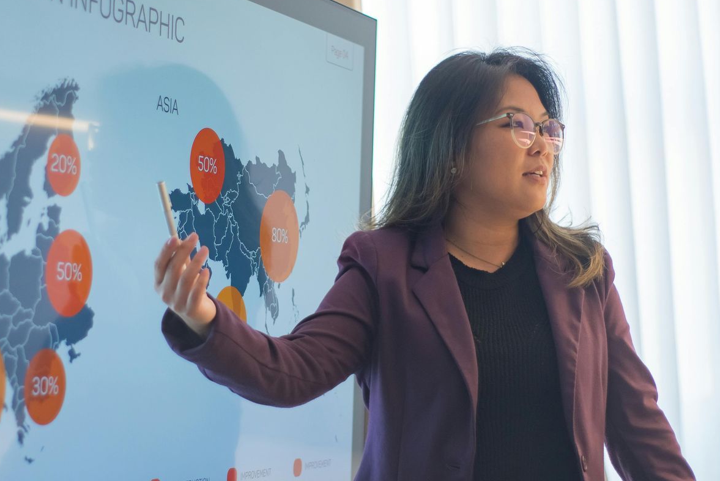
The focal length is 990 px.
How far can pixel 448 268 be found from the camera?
152cm

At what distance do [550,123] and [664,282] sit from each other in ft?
5.72

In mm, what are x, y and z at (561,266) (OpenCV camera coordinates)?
(321, 41, 1589)

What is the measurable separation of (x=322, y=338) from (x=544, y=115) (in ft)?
1.77

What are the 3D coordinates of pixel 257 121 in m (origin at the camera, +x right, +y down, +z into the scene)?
(-0.19, -0.22, 1.84)

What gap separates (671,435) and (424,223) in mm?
519

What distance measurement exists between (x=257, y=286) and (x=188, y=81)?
1.34ft

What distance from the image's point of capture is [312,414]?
197cm

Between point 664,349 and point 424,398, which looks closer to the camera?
point 424,398

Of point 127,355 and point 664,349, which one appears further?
point 664,349

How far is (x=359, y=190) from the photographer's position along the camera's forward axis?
2.13 m

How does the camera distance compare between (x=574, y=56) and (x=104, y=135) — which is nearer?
(x=104, y=135)

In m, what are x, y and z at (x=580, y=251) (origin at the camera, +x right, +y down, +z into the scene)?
(0.36, 0.02, 1.63)

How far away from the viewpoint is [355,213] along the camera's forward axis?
211 cm

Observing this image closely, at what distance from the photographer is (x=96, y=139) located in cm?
149

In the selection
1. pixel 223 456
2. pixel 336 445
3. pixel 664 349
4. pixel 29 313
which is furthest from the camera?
pixel 664 349

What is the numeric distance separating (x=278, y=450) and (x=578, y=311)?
66 centimetres

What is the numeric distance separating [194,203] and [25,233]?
0.37m

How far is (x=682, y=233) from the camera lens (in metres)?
3.30

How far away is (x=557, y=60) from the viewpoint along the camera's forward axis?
315cm

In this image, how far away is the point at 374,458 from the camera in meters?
1.51

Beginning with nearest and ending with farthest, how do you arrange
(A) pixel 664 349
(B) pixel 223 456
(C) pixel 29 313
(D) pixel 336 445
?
(C) pixel 29 313, (B) pixel 223 456, (D) pixel 336 445, (A) pixel 664 349

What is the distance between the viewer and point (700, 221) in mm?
3307
